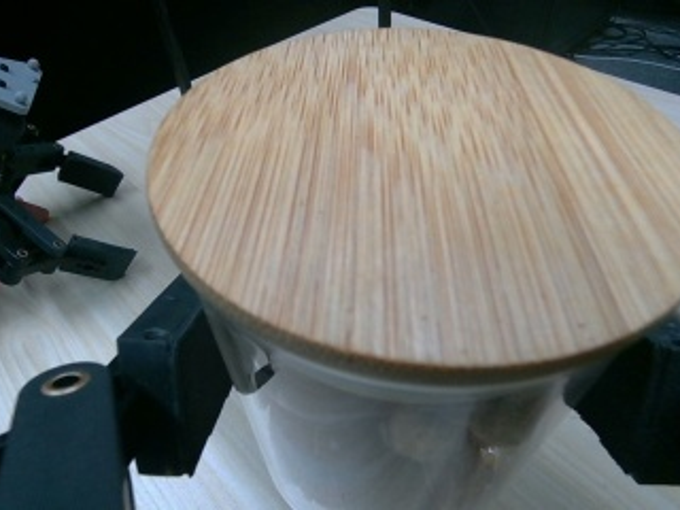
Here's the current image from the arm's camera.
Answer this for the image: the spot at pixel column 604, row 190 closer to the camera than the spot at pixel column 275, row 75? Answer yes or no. yes
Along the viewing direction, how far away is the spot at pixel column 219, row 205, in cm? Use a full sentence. Along the camera's viewing axis, the spot at pixel column 219, row 205 is 5.9 cm out.
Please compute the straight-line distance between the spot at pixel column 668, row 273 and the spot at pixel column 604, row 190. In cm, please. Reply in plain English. Straight-line distance, the spot at pixel column 668, row 273 to the spot at pixel column 604, row 190: 1.5 cm.
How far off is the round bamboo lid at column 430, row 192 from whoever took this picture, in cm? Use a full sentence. The round bamboo lid at column 430, row 192 sits 6.2 cm from the camera.
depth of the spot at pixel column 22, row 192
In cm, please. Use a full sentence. The spot at pixel column 22, row 192 lies at roughly 37.5 cm from the camera.
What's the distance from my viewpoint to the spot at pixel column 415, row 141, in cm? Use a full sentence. Looking through the camera, the spot at pixel column 415, row 141 is about 6.9 cm away.
